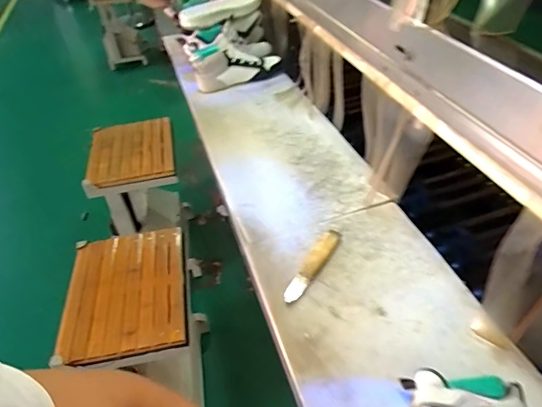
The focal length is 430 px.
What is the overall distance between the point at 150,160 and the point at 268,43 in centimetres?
56.6

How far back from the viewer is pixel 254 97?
4.041 ft

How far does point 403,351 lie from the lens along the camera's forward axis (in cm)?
58.4

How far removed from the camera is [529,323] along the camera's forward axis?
556mm

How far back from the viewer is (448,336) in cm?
60.0

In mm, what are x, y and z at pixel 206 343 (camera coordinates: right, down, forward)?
(-219, 478, 1473)

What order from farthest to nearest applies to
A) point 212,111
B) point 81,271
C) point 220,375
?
1. point 220,375
2. point 212,111
3. point 81,271

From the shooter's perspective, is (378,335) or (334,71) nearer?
(378,335)

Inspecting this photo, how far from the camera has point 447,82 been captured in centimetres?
64.0

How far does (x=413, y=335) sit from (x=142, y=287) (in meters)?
0.693

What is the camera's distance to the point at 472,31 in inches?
23.07

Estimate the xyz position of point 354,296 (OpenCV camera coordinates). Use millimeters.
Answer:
(128, 143, 665)

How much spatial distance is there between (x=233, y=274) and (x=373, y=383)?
121.2 cm

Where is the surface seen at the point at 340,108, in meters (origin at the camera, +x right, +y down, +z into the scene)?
(0.169, -0.231, 1.046)

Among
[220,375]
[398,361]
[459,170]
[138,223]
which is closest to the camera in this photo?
[398,361]

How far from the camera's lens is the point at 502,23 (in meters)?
0.552

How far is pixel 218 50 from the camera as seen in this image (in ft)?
3.905

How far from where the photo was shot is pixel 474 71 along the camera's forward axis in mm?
619

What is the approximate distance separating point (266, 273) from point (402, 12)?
44.4cm

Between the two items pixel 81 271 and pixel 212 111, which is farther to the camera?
pixel 212 111

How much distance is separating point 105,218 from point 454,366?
1192 millimetres

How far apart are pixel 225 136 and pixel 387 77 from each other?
0.462 metres

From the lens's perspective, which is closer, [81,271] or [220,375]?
[81,271]
